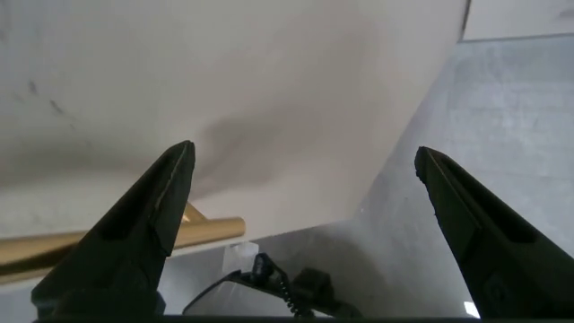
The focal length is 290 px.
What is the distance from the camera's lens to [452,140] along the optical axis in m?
0.630

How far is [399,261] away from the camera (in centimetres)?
63.3

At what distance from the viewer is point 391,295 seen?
631mm

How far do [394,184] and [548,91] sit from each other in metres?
0.342

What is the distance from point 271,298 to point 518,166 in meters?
0.540

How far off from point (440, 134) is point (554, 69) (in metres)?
0.232

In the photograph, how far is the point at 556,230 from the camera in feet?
1.765

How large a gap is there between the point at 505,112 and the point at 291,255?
57.4cm

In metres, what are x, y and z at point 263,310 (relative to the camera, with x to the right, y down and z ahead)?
(-0.042, 0.271, 0.523)

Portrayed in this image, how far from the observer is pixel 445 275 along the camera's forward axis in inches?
23.15

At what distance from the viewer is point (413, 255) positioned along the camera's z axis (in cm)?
62.6

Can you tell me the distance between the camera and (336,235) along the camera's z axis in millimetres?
706

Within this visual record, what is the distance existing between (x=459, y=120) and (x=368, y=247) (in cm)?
34.1

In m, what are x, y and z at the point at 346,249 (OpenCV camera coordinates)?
(0.141, 0.212, 0.690)

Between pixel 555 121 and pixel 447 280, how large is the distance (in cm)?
37.0

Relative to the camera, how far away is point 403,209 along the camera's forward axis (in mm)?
649

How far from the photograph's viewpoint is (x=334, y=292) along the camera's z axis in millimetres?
660

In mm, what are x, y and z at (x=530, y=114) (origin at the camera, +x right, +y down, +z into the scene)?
(483, -89, 579)
